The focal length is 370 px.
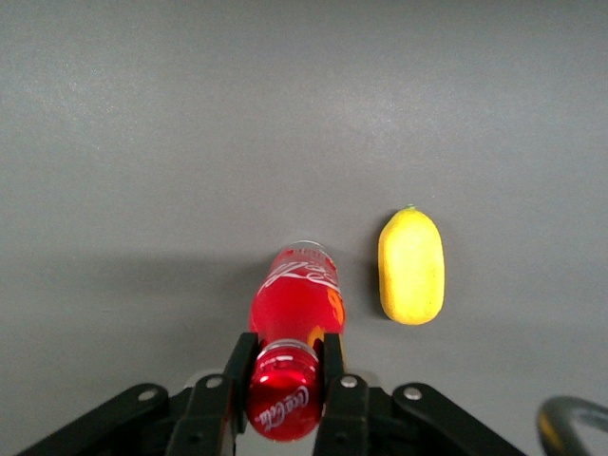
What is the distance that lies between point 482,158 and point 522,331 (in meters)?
0.15

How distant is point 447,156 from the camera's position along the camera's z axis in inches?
11.53

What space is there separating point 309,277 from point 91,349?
230mm

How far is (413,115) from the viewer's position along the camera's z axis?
28.9cm

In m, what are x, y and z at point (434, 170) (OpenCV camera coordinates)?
(0.101, -0.047, 0.294)

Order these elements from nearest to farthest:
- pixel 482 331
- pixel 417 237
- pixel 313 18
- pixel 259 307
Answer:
pixel 259 307
pixel 417 237
pixel 313 18
pixel 482 331

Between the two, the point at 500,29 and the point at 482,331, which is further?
the point at 482,331

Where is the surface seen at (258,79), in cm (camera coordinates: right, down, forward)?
(-3.9, -11.6, 28.5)

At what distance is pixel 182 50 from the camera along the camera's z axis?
0.28 m

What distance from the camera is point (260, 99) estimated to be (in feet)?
0.94

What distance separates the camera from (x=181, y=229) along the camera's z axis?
298mm

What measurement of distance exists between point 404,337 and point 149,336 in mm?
216

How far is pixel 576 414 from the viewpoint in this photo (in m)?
0.32

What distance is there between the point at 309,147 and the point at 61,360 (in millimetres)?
277

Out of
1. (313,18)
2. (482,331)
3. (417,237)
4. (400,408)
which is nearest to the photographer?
(400,408)

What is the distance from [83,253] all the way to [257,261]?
0.474 ft

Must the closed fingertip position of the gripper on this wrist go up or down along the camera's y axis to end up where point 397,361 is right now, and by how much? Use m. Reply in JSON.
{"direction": "down", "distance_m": 0.061}

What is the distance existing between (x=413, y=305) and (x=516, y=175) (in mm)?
140

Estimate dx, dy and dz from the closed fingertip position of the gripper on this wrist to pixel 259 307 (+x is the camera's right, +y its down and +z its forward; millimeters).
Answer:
(-14, -15, 20)

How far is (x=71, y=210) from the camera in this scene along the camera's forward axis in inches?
11.63

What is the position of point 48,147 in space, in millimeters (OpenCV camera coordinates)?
(-207, -64, 290)

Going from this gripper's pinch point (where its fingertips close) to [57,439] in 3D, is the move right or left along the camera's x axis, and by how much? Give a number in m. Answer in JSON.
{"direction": "left", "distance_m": 0.052}

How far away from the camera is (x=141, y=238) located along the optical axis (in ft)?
0.98

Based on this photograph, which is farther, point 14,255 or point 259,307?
point 14,255

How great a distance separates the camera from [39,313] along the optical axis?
0.30m

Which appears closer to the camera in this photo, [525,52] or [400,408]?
[400,408]

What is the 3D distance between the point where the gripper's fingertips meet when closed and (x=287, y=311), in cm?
1.9
